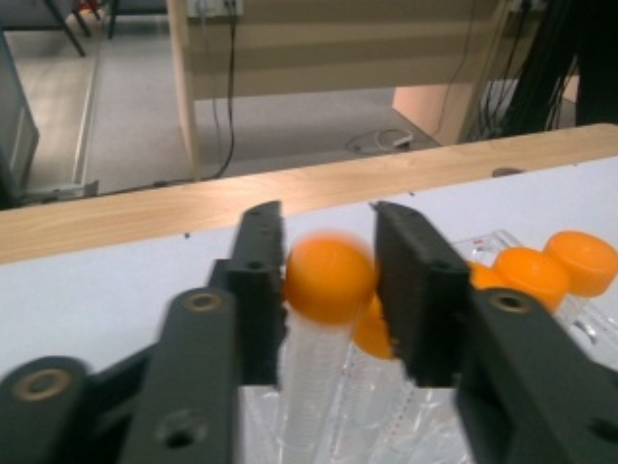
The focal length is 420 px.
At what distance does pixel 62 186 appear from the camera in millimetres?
1518

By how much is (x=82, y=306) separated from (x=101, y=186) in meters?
1.456

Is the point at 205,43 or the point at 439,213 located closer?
the point at 439,213

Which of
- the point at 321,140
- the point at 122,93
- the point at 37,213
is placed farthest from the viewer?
the point at 122,93

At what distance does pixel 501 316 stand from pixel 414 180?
0.381m

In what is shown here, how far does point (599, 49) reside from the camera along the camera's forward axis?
1247 millimetres

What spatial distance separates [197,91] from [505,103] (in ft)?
3.991

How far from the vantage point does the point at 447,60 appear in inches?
62.44

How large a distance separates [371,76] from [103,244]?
1.402 metres

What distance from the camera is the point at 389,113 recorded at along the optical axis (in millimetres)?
2306

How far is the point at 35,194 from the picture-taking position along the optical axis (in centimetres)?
142.8

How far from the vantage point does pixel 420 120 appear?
83.37 inches

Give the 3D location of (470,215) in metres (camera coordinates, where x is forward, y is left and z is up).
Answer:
(0.363, -0.136, 0.014)

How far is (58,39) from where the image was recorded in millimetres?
3058

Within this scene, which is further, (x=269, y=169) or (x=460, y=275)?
(x=269, y=169)

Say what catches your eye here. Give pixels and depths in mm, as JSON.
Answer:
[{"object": "orange-capped tube", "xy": [331, 281], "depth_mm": 98}]

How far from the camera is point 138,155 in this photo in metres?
1.749

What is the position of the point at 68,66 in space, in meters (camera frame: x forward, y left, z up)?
(2.603, 1.549, 1.065)
